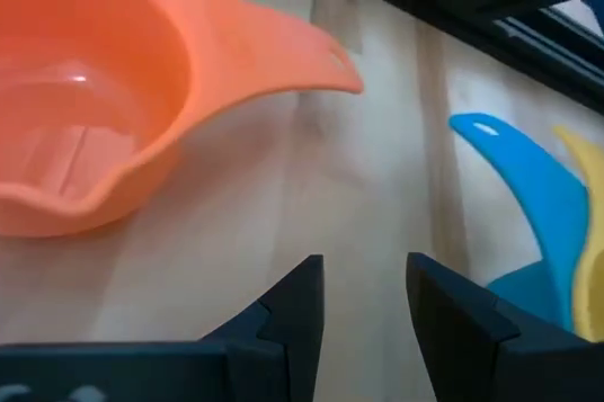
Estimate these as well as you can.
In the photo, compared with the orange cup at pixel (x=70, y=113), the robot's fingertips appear lower.
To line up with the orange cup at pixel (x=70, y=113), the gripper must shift left.
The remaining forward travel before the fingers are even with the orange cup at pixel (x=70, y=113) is 2 centimetres.
